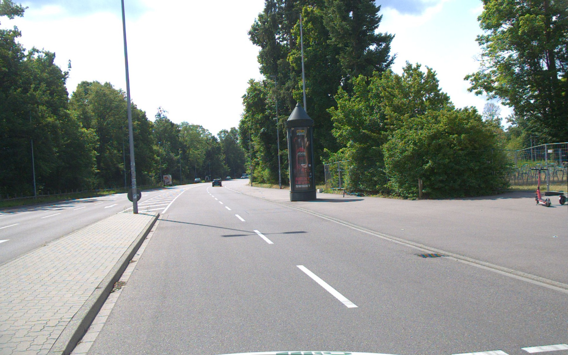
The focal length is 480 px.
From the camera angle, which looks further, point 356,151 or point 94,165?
point 94,165

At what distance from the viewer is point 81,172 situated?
211 ft

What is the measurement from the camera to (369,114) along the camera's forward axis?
2931 cm

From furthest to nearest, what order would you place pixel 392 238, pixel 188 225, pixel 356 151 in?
pixel 356 151, pixel 188 225, pixel 392 238

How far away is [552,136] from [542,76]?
620 cm

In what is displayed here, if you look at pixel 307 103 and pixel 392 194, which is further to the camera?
pixel 307 103

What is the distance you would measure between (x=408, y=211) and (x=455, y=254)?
7962 millimetres

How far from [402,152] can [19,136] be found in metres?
37.6

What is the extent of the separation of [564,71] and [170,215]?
41.4 m

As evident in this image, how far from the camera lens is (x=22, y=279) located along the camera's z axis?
289 inches

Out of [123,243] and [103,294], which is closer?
[103,294]

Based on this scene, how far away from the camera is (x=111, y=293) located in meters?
6.54

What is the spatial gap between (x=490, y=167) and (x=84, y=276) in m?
19.1

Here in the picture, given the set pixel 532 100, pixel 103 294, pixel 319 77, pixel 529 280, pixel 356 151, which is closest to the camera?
pixel 103 294

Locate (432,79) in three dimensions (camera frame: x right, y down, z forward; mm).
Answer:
(7748, -4894, 25754)

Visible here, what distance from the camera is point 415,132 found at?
2275 centimetres

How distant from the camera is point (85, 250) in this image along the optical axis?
402 inches

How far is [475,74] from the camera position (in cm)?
5017

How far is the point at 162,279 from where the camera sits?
7.69 metres

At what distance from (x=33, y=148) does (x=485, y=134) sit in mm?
49997

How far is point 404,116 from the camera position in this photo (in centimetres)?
2504

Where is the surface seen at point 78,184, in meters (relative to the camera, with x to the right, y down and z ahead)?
(-30.52, 1.35, 69.34)

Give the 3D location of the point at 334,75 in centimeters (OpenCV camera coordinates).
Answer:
(418, -859, 4348)
